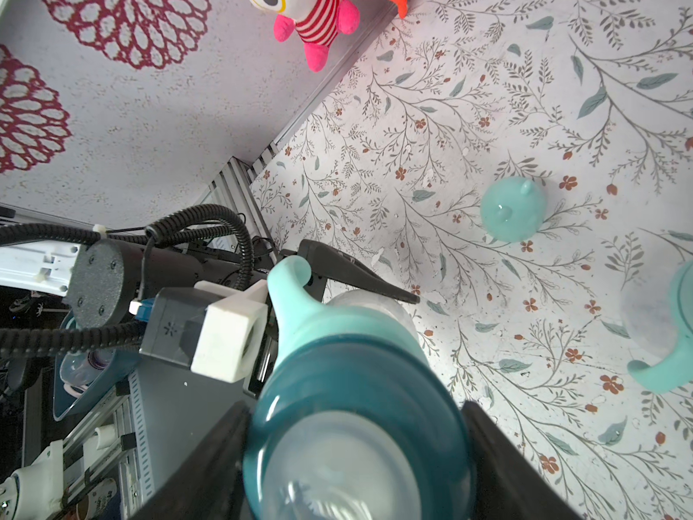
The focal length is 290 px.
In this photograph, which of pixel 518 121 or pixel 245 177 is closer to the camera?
pixel 518 121

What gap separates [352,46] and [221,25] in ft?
0.729

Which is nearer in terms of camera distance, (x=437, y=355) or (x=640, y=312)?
(x=640, y=312)

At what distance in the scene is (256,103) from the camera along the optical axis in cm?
59.8

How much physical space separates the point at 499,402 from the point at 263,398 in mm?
324

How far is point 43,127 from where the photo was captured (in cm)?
47.0

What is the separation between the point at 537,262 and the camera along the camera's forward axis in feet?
1.058

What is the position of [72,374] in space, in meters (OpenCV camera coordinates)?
(-0.665, 0.259, 0.733)

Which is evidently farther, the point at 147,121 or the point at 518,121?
the point at 147,121

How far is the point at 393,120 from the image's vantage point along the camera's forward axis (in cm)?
45.8

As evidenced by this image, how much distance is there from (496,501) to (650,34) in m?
0.473

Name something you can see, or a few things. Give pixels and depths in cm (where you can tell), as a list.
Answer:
- teal nipple collar (357, 382)
- mint dome cap (512, 214): 30.3 cm

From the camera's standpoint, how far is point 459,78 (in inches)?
16.22

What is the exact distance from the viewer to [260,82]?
1.877ft

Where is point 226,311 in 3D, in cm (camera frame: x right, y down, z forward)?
(-5.6, 2.2, 13.9)

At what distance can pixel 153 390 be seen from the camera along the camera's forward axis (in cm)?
65.1

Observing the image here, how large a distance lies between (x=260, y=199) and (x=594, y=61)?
540 mm

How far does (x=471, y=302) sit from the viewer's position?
0.351 metres
